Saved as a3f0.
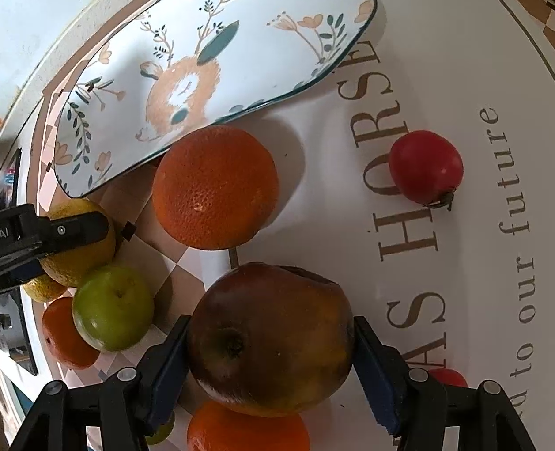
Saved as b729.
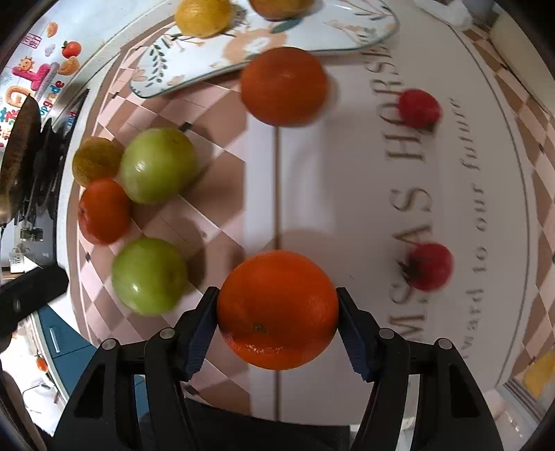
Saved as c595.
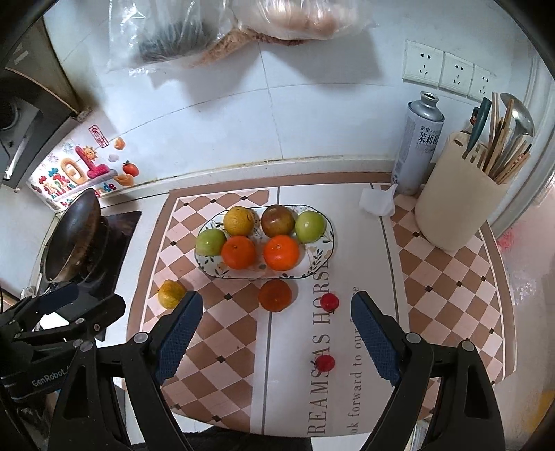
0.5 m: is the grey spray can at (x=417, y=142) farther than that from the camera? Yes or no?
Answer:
no
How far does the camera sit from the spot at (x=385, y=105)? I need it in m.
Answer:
0.344
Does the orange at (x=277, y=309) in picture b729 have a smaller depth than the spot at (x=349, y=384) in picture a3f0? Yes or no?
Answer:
yes
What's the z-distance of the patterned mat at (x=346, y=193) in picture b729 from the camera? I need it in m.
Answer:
0.128
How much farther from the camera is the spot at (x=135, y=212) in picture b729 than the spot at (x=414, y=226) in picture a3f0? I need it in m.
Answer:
0.057
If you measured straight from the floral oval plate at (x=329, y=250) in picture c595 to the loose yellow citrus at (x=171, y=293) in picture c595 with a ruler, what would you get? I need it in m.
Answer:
0.305
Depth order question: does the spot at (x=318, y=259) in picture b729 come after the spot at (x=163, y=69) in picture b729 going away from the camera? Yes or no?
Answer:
no
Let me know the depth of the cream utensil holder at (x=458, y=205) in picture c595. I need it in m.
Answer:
0.265
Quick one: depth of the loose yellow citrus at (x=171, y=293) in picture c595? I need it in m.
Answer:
0.359
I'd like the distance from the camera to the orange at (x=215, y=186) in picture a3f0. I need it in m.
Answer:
0.095
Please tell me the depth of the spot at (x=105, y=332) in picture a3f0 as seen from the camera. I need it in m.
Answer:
0.124
